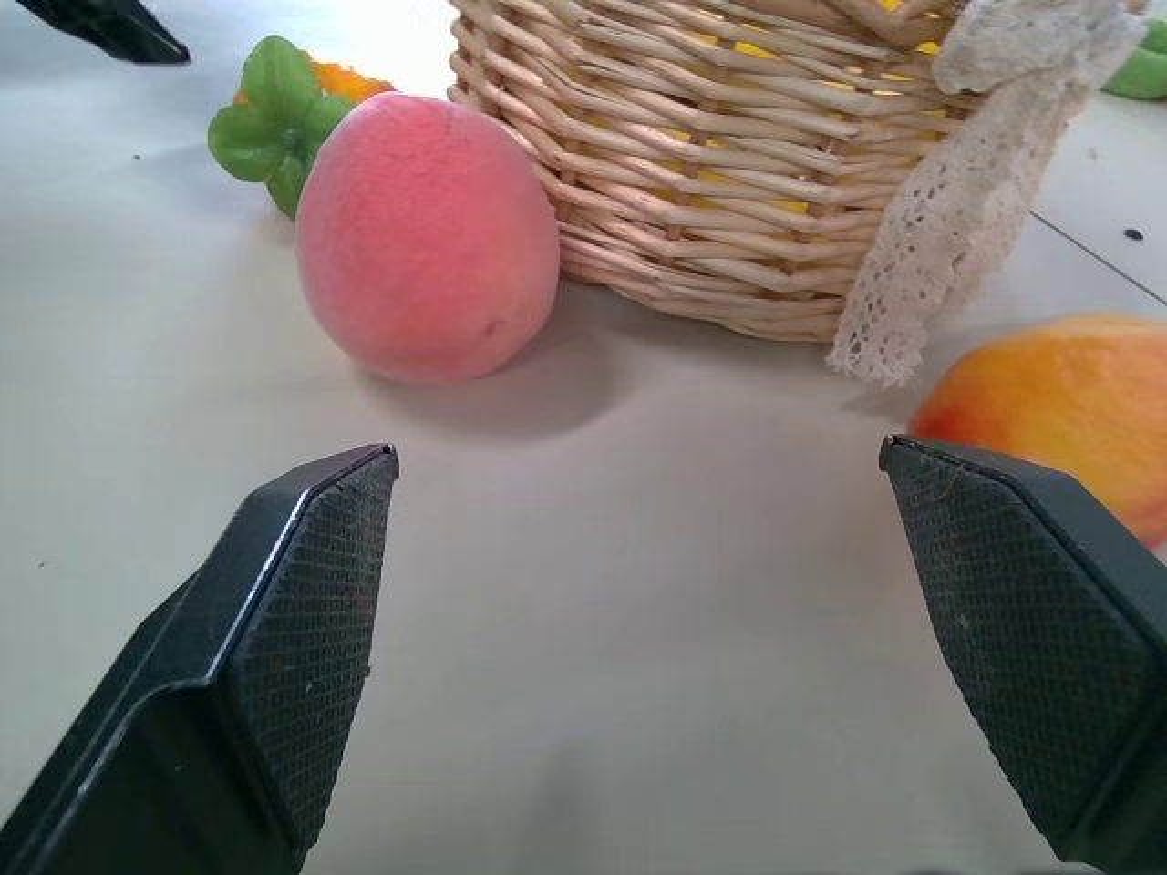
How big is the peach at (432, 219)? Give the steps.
True size: about 6.9 cm
Edge pixels: (403, 382), (454, 102)
Apparent size = sqrt((454 - 403)^2 + (382 - 102)^2) = 285 px
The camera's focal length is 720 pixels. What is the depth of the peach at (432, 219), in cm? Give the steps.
Depth = focal length * true size / apparent size = 720 * 6.9 / 285 = 17.4 cm
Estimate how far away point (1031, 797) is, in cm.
7.1
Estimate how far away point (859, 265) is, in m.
0.200
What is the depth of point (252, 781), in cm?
6.1
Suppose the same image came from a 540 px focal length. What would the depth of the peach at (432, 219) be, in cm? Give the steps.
Depth = focal length * true size / apparent size = 540 * 6.9 / 285 = 13.1 cm
